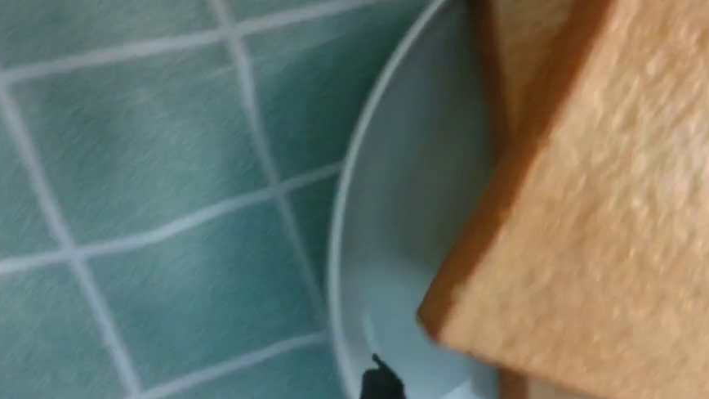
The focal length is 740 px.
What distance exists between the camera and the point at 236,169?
0.506 ft

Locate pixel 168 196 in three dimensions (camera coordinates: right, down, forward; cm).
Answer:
(-3.8, -0.1, 15.0)

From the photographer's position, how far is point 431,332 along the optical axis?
0.147 metres

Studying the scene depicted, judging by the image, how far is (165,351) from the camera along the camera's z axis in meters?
0.157

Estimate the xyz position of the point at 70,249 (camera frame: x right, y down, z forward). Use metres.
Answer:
(-0.057, 0.010, 0.147)

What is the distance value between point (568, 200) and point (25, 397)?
11.7 centimetres

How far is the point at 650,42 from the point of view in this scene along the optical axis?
145mm

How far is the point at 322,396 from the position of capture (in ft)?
0.554

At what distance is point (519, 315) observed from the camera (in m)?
0.148

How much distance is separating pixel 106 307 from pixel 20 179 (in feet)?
0.101

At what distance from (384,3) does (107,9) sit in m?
0.057

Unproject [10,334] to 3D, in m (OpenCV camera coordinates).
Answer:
(-0.069, 0.027, 0.146)

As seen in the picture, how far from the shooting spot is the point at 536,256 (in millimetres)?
147

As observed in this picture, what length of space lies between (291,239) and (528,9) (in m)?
0.071

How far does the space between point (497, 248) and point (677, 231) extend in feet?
0.131

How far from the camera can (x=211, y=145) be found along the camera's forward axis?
0.152 m

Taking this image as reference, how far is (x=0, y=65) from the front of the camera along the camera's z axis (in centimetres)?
13.7
